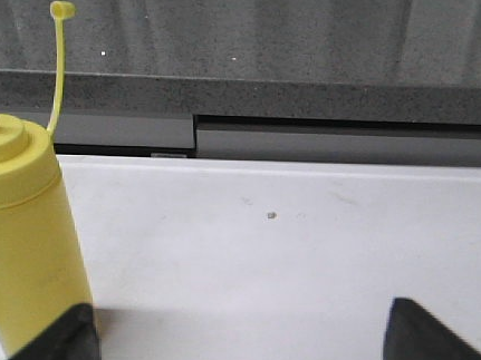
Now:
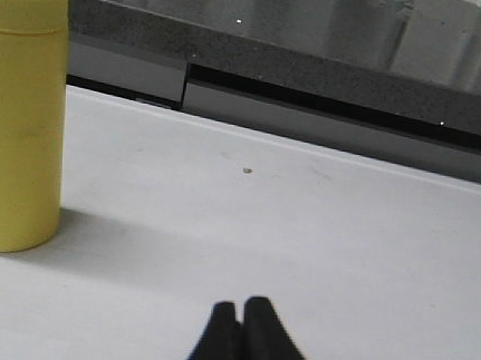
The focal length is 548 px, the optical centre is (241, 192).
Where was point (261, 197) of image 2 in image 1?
[289, 245]
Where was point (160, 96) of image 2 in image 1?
[173, 147]
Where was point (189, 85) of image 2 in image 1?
[199, 131]
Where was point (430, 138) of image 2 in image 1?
[454, 132]
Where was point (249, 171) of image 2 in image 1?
[273, 215]
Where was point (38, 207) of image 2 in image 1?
hidden
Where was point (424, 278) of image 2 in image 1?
[467, 306]
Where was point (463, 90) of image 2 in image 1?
[479, 85]
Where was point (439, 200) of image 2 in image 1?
[473, 201]
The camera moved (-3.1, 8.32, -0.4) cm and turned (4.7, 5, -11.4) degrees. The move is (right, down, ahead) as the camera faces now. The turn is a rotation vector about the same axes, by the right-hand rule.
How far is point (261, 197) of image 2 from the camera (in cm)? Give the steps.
In image 1: (289, 245)
Lens distortion: small
With the camera's turn undone = (289, 245) rotated by (-4.7, -5, 11.4) degrees = (226, 294)
Shift in y = 294 - 197 = 97 px
Pixels from centre = 294 - 192 = 102 px
Depth = (focal length * move down - pixels from centre * move ahead) / shift = (548 * 8.32 - 102 * (-0.4)) / 97 = (4559.36 - (-40.8)) / 97 = 4600.16 / 97 = 47.4 cm
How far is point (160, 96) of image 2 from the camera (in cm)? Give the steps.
In image 1: (173, 147)
Lens distortion: small
With the camera's turn undone = (173, 147) rotated by (-4.7, -5, 11.4) degrees = (130, 174)
Shift in y = 174 - 96 = 78 px
Pixels from centre = 174 - 192 = -18 px
Depth = (focal length * move down - pixels from centre * move ahead) / shift = (548 * 8.32 - (-18) * (-0.4)) / 78 = (4559.36 - 7.2) / 78 = 4552.16 / 78 = 58.4 cm
